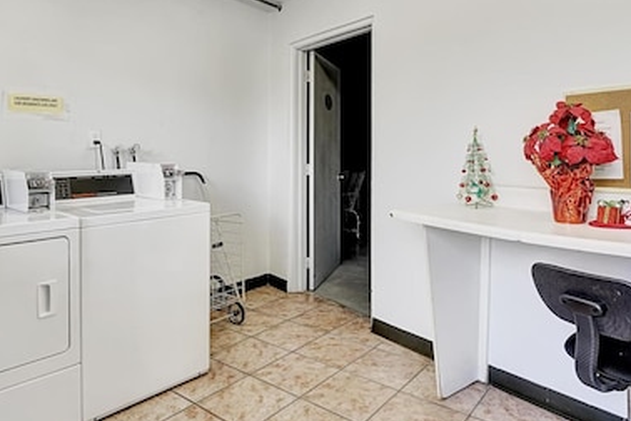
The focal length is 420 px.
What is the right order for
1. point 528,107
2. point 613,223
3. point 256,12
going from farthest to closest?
point 256,12 → point 528,107 → point 613,223

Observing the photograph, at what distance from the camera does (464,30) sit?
231 centimetres

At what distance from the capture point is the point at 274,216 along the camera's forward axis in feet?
13.0

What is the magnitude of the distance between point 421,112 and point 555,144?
962mm

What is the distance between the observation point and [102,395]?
7.03 ft

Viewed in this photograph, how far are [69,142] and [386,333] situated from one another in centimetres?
247

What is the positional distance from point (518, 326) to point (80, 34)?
125 inches

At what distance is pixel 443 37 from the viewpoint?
242 centimetres

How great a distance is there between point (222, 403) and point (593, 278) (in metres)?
1.81

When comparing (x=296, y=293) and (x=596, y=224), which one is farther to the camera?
(x=296, y=293)

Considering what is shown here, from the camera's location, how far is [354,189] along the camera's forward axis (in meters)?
5.96

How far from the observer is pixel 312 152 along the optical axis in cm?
381

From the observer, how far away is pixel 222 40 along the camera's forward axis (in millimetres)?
3430

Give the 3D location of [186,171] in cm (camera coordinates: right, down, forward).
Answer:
(-104, -34, 334)

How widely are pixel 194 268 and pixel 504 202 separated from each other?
5.73 feet

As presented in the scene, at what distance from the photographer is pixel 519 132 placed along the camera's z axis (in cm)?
215

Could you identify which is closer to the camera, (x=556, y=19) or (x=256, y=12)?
(x=556, y=19)

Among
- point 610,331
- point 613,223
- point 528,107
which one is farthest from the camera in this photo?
point 528,107

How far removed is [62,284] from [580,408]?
8.09 feet

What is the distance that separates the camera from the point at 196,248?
7.95ft

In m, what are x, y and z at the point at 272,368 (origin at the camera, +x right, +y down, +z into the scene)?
(-0.25, 0.92, 2.63)

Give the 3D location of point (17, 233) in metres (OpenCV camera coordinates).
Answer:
(-1.25, 0.08, 1.78)

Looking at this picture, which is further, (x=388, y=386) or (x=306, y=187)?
(x=306, y=187)
